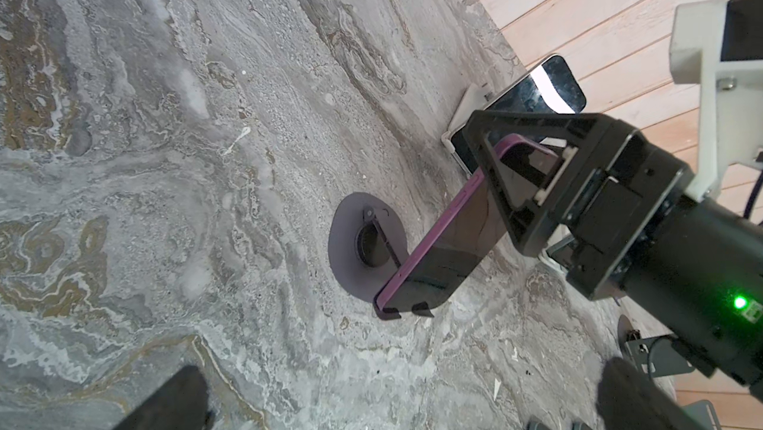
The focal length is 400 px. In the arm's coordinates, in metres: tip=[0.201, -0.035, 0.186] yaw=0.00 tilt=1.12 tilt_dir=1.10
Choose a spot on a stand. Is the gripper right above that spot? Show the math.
Stand: pixel (344, 229)
Where the gripper would land: (162, 382)
Gap right in the picture ≈ 0.110 m
Gap up in the picture ≈ 0.100 m
Picture right, in the arm's axes = (cos(yaw), sin(yaw)) = (cos(0.00), sin(0.00)) = (1.000, 0.000)
Picture up, in the arm's axes = (-sin(yaw), cos(yaw)) = (0.000, 1.000)
Move = gap right · picture right + gap up · picture up = 0.110 · (1.000, 0.000) + 0.100 · (0.000, 1.000) = (0.110, 0.100) m
New position = tip + move = (0.201, -0.035) + (0.110, 0.100) = (0.311, 0.065) m
Length of the move = √(0.110² + 0.100²) = 0.149 m
Lined up (within 0.02 m)? 0.149 ≥ 0.02, so no
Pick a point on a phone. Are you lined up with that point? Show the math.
Phone: pixel (451, 247)
Where the gripper would land: (162, 382)
Gap right in the picture ≈ 0.133 m
Gap up in the picture ≈ 0.072 m
Picture right, in the arm's axes = (cos(yaw), sin(yaw)) = (cos(0.00), sin(0.00)) = (1.000, 0.000)
Picture up, in the arm's axes = (-sin(yaw), cos(yaw)) = (0.000, 1.000)
Move = gap right · picture right + gap up · picture up = 0.133 · (1.000, 0.000) + 0.072 · (0.000, 1.000) = (0.133, 0.072) m
New position = tip + move = (0.201, -0.035) + (0.133, 0.072) = (0.334, 0.037) m
Length of the move = √(0.133² + 0.072²) = 0.151 m
Lined up (within 0.02 m)? 0.151 ≥ 0.02, so no
